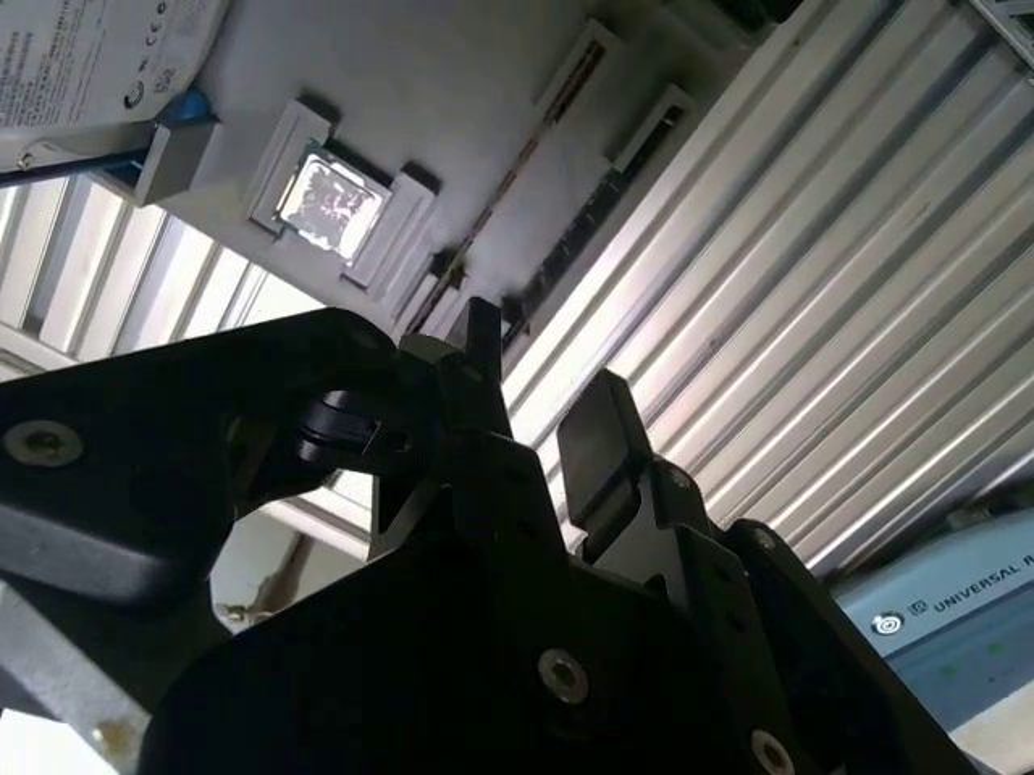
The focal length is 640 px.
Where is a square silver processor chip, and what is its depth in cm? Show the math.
Pixel: (332, 202)
Endpoints: (291, 181), (372, 229)
Span in the image = sqrt((372 - 291)^2 + (229 - 181)^2) = 94 px
Actual span: about 3.6 cm
Distance = focal length * actual span / span in the image = 640 * 3.6 / 94 = 24.5 cm
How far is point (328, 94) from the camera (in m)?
0.246
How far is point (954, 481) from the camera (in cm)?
33.9
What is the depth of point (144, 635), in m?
0.063
